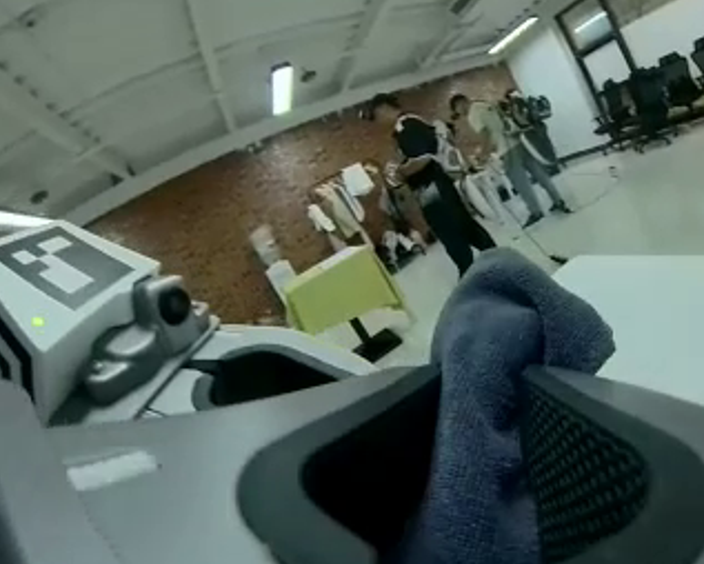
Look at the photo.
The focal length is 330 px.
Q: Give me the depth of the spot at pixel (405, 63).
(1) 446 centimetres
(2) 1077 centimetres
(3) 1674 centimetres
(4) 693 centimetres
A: (1) 446 centimetres
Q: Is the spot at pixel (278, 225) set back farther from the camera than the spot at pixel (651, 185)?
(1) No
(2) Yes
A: (2) Yes
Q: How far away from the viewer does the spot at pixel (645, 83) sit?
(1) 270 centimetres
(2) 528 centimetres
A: (1) 270 centimetres
